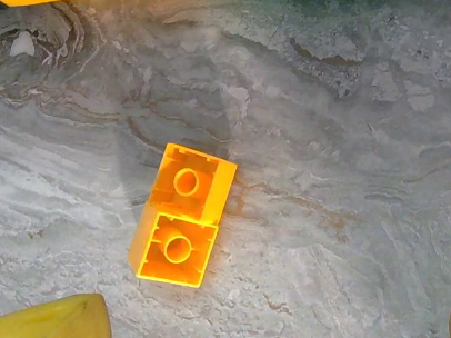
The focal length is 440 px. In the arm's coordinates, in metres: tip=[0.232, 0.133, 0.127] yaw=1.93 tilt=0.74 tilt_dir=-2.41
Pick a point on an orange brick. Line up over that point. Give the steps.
Orange brick: at (181, 215)
Spot straight below the gripper: (359, 280)
Error right in the picture ≈ -0.077 m
Error up in the picture ≈ 0.031 m
Picture right, in the arm's axes = (cos(yaw), sin(yaw)) = (cos(1.93), sin(1.93)) = (-0.352, 0.936)
Picture up, in the arm's axes = (-sin(yaw), cos(yaw)) = (-0.936, -0.352)
Move = error right · picture right + error up · picture up = -0.077 · (-0.352, 0.936) + 0.031 · (-0.936, -0.352) = (-0.002, -0.083) m
Target = tip + move = (0.232, 0.133) + (-0.002, -0.083) = (0.230, 0.050) m
Distance to move = √((-0.002)² + (-0.083)²) = 0.083 m
Lined up already (within 0.02 m)? 0.083 ≥ 0.02, so no
